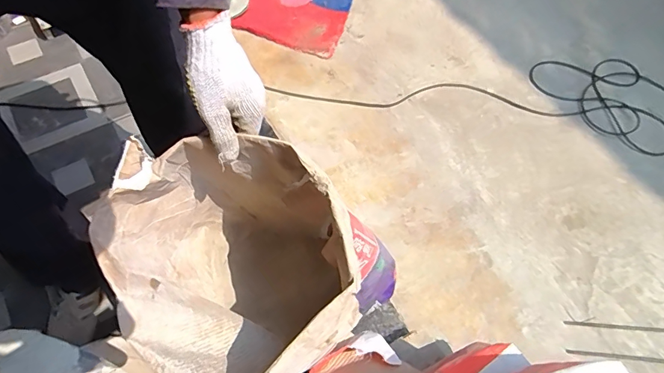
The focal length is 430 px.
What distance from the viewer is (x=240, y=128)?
463 millimetres

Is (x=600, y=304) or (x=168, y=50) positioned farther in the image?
(x=600, y=304)

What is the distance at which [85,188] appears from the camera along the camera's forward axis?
0.981m

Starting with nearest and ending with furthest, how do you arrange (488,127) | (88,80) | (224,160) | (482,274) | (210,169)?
1. (224,160)
2. (210,169)
3. (482,274)
4. (88,80)
5. (488,127)

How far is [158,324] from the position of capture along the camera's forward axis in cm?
45.9

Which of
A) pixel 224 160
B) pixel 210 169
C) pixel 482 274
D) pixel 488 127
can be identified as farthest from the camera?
pixel 488 127

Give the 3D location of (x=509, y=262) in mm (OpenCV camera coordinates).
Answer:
(421, 183, 1037)

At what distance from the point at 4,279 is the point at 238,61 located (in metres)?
0.789

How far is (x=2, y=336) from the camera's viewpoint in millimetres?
352

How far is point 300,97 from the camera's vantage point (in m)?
1.195

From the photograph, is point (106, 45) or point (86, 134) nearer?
point (106, 45)

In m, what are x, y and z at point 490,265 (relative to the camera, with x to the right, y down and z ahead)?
(0.370, 0.188, 1.022)

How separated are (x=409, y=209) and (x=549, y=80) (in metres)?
0.679

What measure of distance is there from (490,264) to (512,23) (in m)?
0.891

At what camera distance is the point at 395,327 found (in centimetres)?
88.1

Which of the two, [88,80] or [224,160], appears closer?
[224,160]

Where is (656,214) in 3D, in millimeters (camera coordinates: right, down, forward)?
(830, 75, 1142)

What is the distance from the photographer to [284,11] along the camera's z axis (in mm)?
1430

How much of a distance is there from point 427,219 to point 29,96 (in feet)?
3.504

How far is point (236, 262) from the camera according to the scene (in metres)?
0.802

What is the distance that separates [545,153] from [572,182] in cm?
10.7

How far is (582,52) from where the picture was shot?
1471 mm

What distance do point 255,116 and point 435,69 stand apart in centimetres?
103.6
